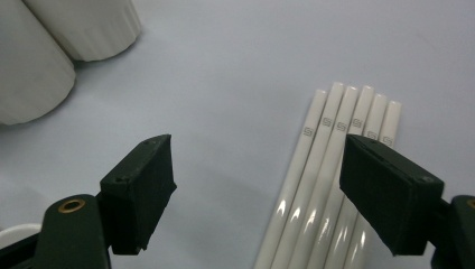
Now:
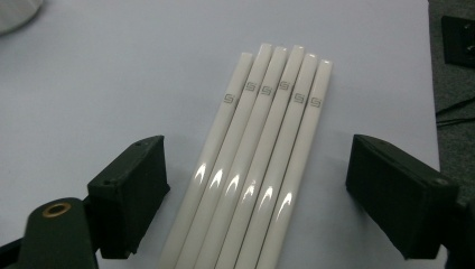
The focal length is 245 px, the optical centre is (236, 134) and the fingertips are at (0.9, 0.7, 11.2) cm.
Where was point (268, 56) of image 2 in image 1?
[340, 94]
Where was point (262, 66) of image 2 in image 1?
[335, 103]
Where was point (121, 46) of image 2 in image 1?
[207, 75]
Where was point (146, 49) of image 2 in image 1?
[229, 80]
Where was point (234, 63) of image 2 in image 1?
[309, 98]
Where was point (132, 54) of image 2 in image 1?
[217, 83]
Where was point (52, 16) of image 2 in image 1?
[146, 44]
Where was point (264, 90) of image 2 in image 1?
[339, 126]
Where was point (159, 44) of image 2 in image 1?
[240, 75]
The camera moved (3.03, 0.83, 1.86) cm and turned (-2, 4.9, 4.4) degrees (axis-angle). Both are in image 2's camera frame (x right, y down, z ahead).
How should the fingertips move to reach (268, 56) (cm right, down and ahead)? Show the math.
In image 1: (340, 94)
Lens distortion: small
With the camera's turn undone = (340, 94) rotated by (2, -4.9, -4.4) degrees = (313, 80)
Disparity in x = 313 − 268 = 45 px
Pixels from centre = 313 − 236 = 77 px
Depth = (focal length × move right − pixels from centre × move ahead) / disparity = (245 × 3.03 − 77 × 1.86) / 45 = (742.35 − 143.22) / 45 = 599.13 / 45 = 13.3 cm
Right of the camera = (x − centre x) × depth / focal length = (268 − 236) × 13.3 / 245 = 1.7 cm
Down from the camera = (y − centre y) × depth / focal length = (56 − 134) × 13.3 / 245 = -4.2 cm
From the fingertips = (right, down, depth) − fingertips = (1.7, -4.2, 13.3) − (0.9, 0.7, 11.2) = (0.8, -4.9, 2.1) cm
Between the fingers? no
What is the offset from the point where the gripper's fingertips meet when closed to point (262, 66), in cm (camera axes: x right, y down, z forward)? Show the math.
In image 1: (335, 103)
Lens distortion: small
With the camera's turn undone = (335, 103) rotated by (2, -4.9, -4.4) degrees = (309, 89)
Disparity in x = 309 − 262 = 47 px
Pixels from centre = 309 − 236 = 73 px
Depth = (focal length × move right − pixels from centre × move ahead) / disparity = (245 × 3.03 − 73 × 1.86) / 47 = (742.35 − 135.78) / 47 = 606.57 / 47 = 12.9 cm
Right of the camera = (x − centre x) × depth / focal length = (262 − 236) × 12.9 / 245 = 1.4 cm
Down from the camera = (y − centre y) × depth / focal length = (66 − 134) × 12.9 / 245 = -3.6 cm
From the fingertips = (right, down, depth) − fingertips = (1.4, -3.6, 12.9) − (0.9, 0.7, 11.2) = (0.5, -4.3, 1.7) cm
Between the fingers? no
